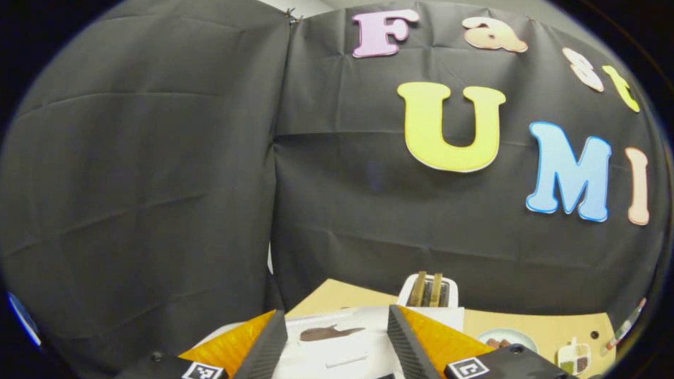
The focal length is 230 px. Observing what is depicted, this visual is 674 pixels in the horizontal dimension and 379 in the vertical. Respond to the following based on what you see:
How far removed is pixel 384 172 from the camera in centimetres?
72.5

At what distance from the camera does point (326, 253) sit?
83.2 cm

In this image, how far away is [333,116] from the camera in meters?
0.81

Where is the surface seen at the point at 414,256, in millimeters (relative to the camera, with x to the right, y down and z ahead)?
(253, 240, 683)

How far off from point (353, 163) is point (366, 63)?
45.4 cm

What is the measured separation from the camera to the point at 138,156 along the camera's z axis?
1.577 feet

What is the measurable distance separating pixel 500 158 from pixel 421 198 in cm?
29.4

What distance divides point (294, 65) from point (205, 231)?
0.88 m

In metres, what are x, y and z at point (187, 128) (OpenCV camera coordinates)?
(-0.488, -0.245, 0.617)

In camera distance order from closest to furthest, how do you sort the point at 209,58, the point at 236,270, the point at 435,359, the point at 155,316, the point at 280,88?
1. the point at 435,359
2. the point at 155,316
3. the point at 209,58
4. the point at 236,270
5. the point at 280,88

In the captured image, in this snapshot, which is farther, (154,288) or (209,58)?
(209,58)

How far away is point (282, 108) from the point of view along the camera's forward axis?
930 mm

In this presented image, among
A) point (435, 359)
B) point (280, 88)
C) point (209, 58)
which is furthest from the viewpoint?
point (280, 88)

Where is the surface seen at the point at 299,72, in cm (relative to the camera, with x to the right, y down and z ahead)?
(-15.8, -60.1, 89.6)

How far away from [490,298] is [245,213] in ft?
3.16

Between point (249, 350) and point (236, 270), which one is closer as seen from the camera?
point (249, 350)

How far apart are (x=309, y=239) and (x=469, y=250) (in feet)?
1.92

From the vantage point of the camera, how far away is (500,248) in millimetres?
547

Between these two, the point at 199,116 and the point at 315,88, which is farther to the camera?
the point at 315,88

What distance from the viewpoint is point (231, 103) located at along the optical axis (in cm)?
74.5

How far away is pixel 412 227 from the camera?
686 mm

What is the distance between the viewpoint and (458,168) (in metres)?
0.61

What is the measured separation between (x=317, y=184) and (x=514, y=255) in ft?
2.42
